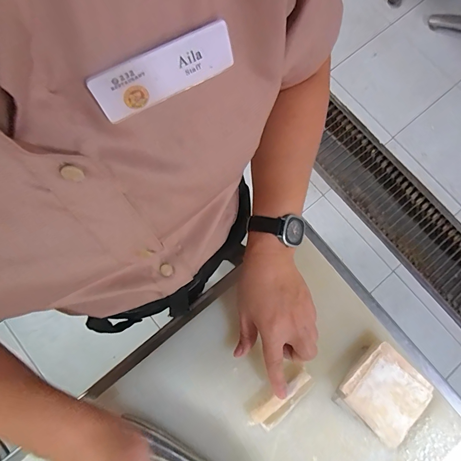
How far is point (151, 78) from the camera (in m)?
0.172
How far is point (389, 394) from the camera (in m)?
0.381
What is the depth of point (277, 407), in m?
0.374
